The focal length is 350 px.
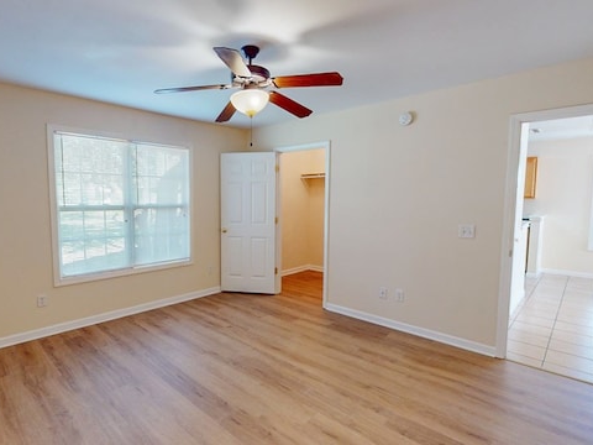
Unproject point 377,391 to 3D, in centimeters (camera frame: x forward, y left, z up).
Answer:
(254, -56, -119)

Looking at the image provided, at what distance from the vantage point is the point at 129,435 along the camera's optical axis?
193 centimetres

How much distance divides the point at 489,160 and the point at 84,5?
3.14 meters

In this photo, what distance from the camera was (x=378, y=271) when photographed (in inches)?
152

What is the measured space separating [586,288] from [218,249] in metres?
5.33

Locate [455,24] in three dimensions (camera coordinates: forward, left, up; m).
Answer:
(2.09, -0.89, 1.13)

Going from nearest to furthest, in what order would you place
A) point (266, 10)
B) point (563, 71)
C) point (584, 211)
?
point (266, 10)
point (563, 71)
point (584, 211)

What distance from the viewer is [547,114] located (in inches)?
114

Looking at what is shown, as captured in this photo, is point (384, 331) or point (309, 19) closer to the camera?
point (309, 19)

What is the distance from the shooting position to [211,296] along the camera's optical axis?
15.3ft

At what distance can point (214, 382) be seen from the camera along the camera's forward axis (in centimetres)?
253

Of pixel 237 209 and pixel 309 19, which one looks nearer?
pixel 309 19

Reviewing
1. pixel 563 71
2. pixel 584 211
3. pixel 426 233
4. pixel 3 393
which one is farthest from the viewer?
pixel 584 211

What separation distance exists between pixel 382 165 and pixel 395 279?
1.21m

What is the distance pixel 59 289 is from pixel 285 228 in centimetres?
362

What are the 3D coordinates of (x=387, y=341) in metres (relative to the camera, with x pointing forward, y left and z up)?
(3.41, -0.84, -1.13)

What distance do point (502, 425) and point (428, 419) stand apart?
0.42 m

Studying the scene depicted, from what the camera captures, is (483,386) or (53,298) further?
(53,298)

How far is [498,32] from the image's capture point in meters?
2.22

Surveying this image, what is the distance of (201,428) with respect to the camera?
6.68ft

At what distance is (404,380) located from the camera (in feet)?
8.89

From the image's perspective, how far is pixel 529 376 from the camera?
2.86 metres

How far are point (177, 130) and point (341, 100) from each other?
2.03 meters
